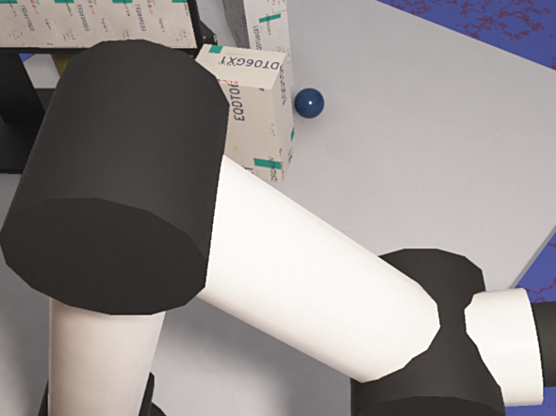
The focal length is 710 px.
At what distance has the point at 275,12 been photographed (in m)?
0.930

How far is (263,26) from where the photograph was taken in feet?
3.089

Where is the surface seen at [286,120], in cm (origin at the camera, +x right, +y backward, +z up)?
(1.0, -88.1, 10.9)

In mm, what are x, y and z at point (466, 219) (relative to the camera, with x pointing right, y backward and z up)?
(226, -858, -14)

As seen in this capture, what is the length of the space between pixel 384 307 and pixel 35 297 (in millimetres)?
555

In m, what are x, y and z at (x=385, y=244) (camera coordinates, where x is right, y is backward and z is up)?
(0.128, -0.846, -0.043)

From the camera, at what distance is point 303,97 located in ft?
3.150

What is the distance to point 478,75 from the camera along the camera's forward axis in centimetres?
101.6

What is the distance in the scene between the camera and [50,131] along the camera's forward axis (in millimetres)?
327

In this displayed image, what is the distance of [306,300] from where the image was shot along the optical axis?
0.384 metres

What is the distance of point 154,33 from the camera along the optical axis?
84.9 centimetres

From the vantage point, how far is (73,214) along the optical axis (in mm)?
298

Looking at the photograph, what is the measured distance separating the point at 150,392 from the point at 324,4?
2.435ft

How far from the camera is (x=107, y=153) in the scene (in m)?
0.304
